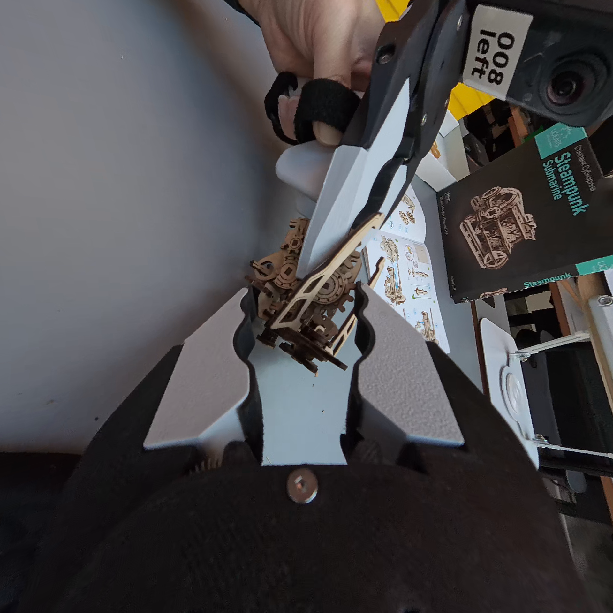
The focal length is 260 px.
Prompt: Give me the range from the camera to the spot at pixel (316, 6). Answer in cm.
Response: 12.5 centimetres

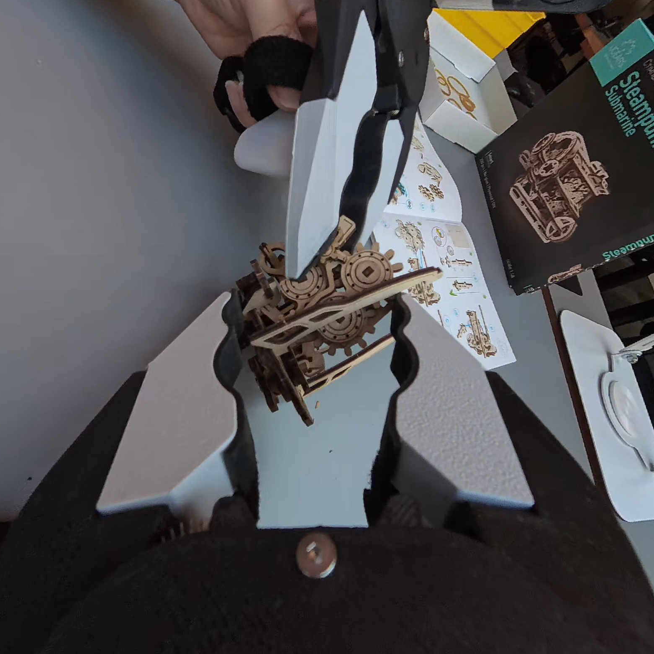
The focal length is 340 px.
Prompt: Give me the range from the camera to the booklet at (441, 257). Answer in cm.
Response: 31.5 centimetres

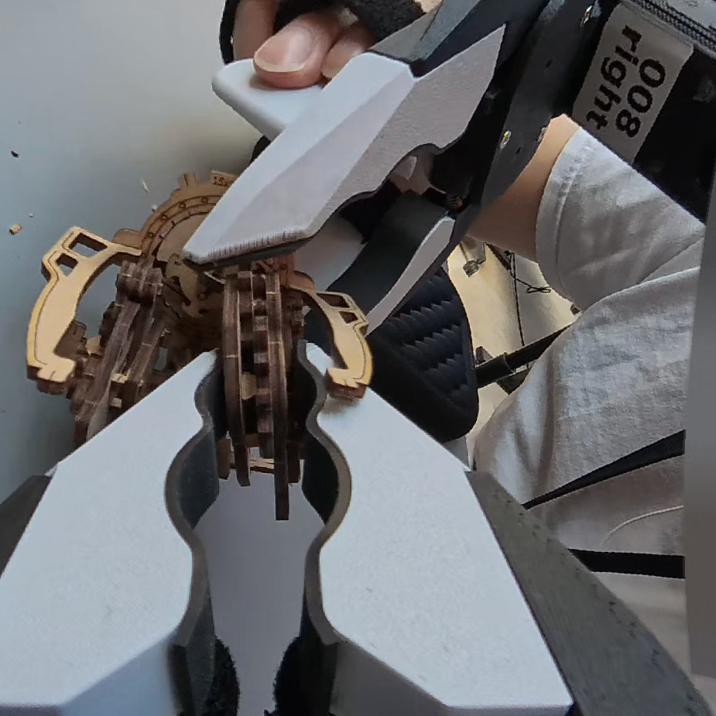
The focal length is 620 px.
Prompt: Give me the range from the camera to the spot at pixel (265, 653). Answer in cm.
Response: 18.3 centimetres

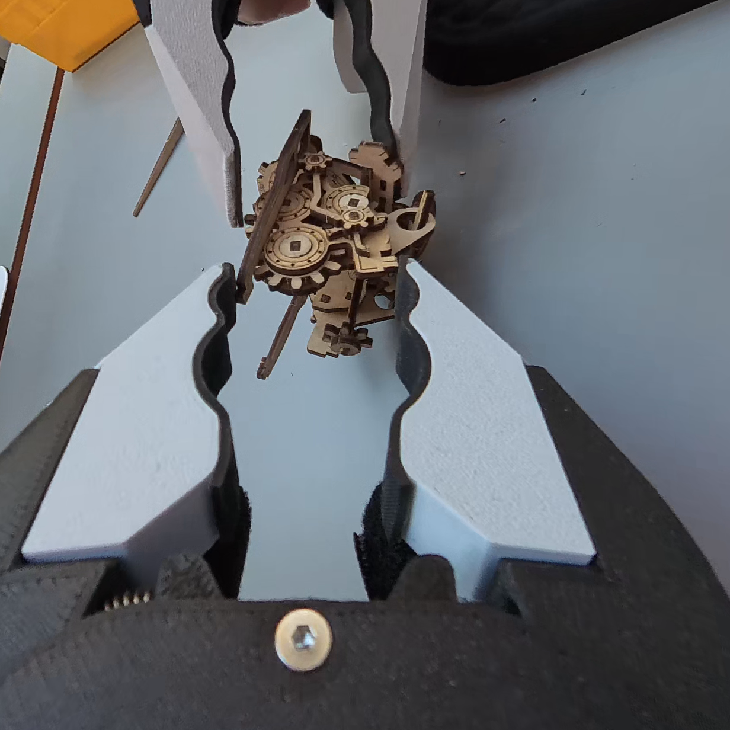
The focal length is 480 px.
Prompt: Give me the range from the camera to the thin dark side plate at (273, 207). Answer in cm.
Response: 14.3 centimetres

